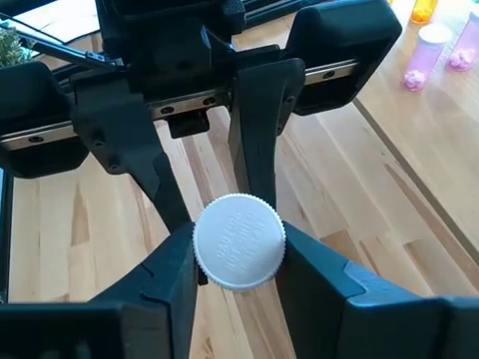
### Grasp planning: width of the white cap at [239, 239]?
around 2.5 centimetres

